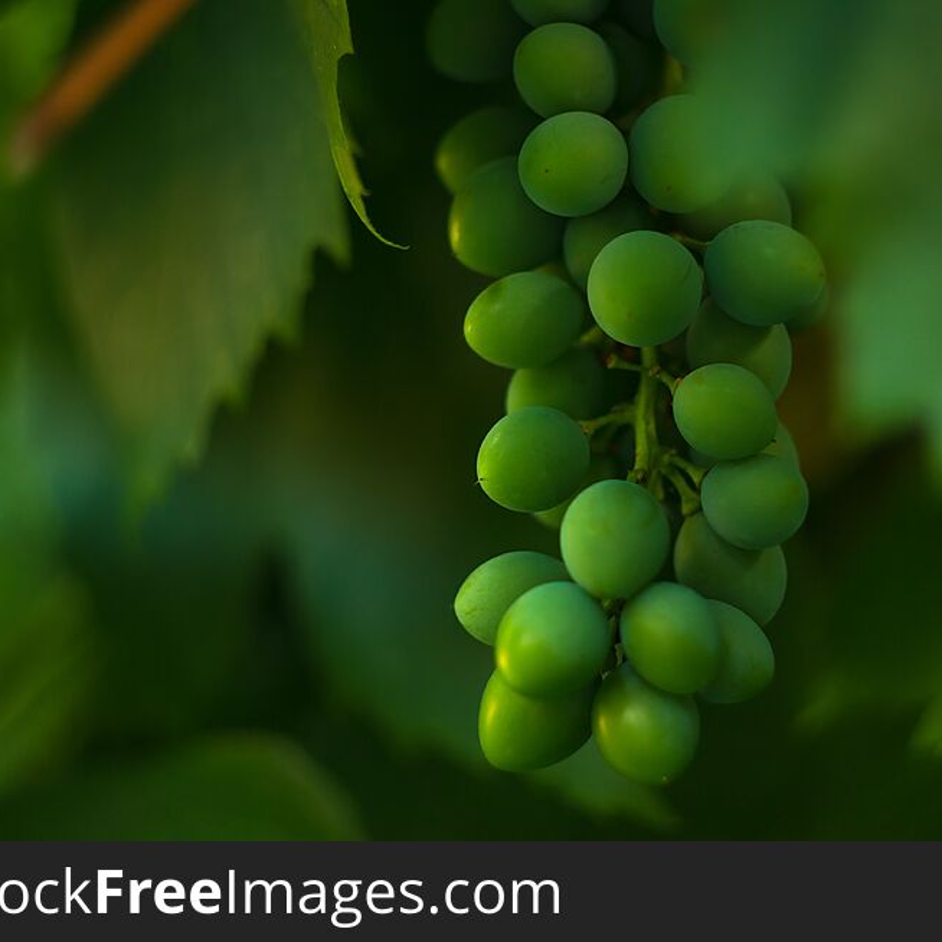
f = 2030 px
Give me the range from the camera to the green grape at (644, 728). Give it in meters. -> 0.247 m from the camera.
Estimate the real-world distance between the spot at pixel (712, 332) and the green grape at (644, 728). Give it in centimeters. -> Straight line: 5.3 cm.
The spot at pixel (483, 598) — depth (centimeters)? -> 26.0 cm.
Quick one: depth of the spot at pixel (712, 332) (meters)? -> It's 0.265 m away.
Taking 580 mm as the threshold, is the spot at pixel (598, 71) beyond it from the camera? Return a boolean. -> false
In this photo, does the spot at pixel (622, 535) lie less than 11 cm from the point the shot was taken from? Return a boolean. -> false
